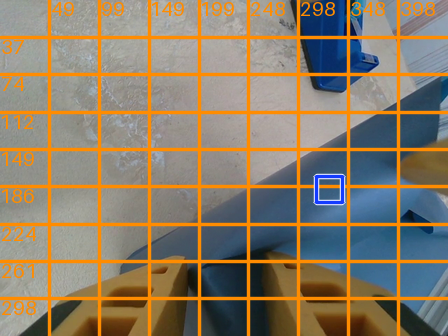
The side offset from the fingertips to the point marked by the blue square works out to 3 centimetres to the right.
